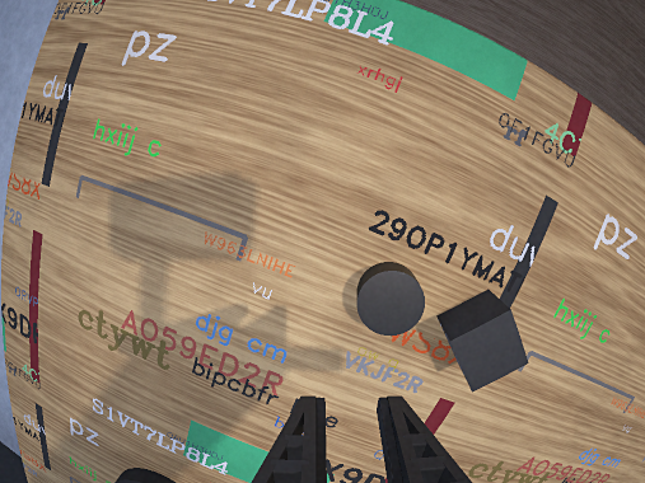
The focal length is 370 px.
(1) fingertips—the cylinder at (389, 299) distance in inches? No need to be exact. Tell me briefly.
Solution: 4 inches from the fingertips.
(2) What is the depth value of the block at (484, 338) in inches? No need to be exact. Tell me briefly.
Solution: Maybe 7 inches.
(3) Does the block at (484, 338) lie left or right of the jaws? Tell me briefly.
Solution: The block at (484, 338)? right.
